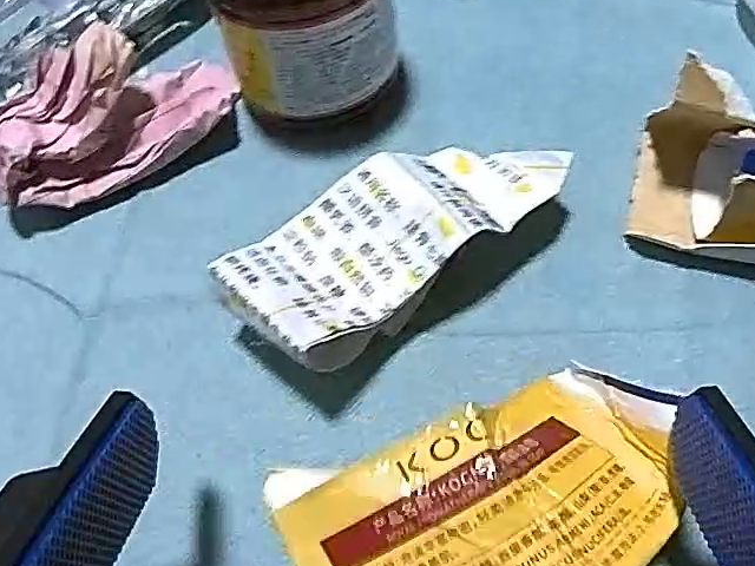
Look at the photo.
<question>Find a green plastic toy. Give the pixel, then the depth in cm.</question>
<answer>I can't spot any green plastic toy.</answer>
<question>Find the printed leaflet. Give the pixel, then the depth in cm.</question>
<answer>column 386, row 250, 14.9 cm</answer>
